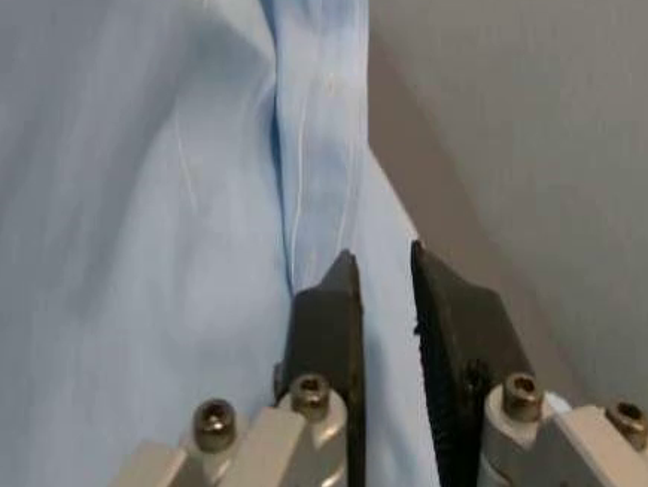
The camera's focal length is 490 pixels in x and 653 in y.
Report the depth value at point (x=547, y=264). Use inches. 17.0 inches.
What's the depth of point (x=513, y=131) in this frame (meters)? 0.448 meters.
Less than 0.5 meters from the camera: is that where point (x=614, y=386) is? Yes.
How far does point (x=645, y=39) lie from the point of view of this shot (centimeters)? 38.8 centimeters.
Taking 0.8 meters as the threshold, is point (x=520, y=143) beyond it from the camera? No.
